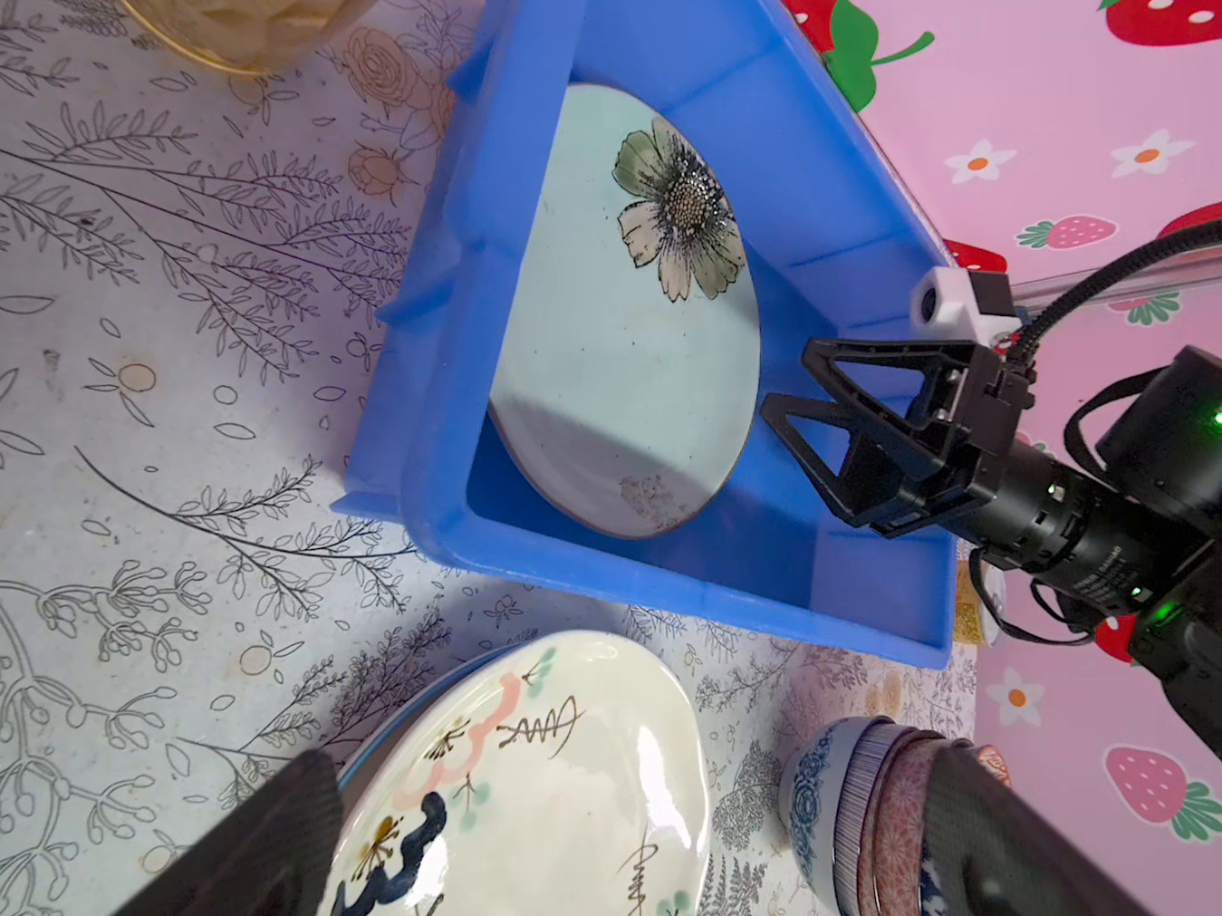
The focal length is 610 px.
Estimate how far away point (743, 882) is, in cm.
38.2
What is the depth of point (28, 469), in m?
0.165
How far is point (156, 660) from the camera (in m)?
0.183
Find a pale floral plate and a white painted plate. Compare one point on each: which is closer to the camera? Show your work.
Pale floral plate: at (526, 828), depth ≈ 25.8 cm
White painted plate: at (629, 356), depth ≈ 29.5 cm
Depths: 25.8 < 29.5
Closer: pale floral plate
